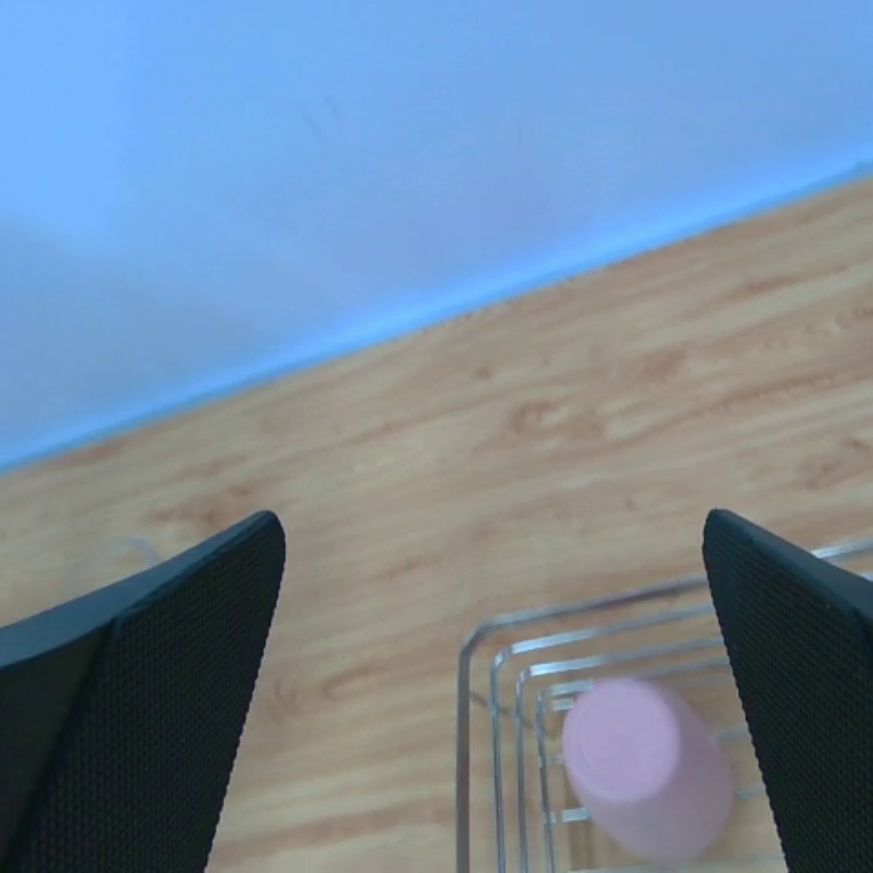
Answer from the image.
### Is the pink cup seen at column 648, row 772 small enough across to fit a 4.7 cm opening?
no

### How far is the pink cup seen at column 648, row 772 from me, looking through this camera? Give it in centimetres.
29.4 cm

